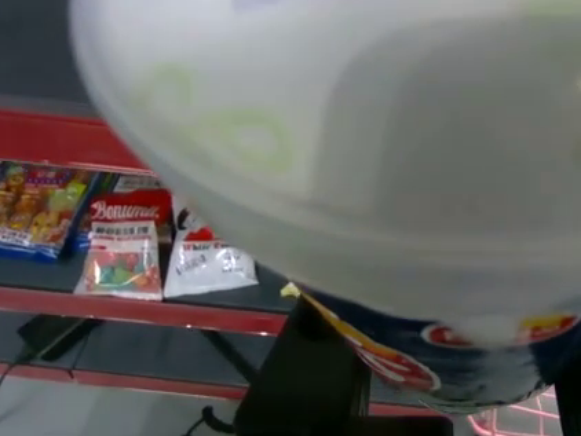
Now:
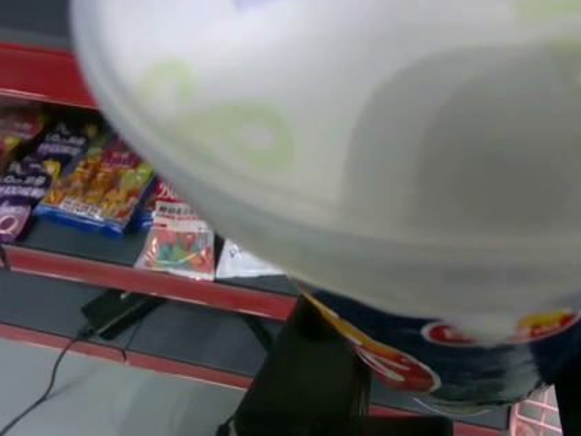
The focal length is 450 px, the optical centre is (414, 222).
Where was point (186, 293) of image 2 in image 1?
[132, 314]
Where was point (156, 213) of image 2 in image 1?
[93, 235]
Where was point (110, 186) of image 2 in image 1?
[38, 209]
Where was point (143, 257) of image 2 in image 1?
[83, 282]
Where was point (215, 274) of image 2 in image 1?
[163, 293]
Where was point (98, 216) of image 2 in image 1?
[28, 242]
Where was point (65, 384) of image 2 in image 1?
[7, 410]
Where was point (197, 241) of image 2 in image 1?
[141, 261]
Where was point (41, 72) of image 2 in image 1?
out of view
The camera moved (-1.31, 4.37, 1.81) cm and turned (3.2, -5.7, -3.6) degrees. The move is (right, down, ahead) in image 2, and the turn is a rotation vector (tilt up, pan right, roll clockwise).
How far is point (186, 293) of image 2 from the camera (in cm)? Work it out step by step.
Same point in image 1: (132, 314)
Lens distortion: small
Without the rotation = (132, 314) rotated by (-3.2, 5.7, 3.6) degrees = (182, 319)
Parallax in y = 319 - 293 = 26 px
Pixels from centre = 319 - 222 = 97 px
Depth = (focal length * move down - pixels from centre * move ahead) / parallax = (450 * 4.37 - 97 * 1.81) / 26 = (1966.5 - 175.57) / 26 = 1790.93 / 26 = 68.9 cm
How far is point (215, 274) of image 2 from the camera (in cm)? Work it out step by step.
Same point in image 1: (163, 293)
Lens distortion: small
Without the rotation = (163, 293) rotated by (-3.2, 5.7, 3.6) degrees = (212, 301)
Parallax in y = 301 - 274 = 27 px
Pixels from centre = 301 - 222 = 79 px
Depth = (focal length * move down - pixels from centre * move ahead) / parallax = (450 * 4.37 - 79 * 1.81) / 27 = (1966.5 - 142.99) / 27 = 1823.51 / 27 = 67.5 cm
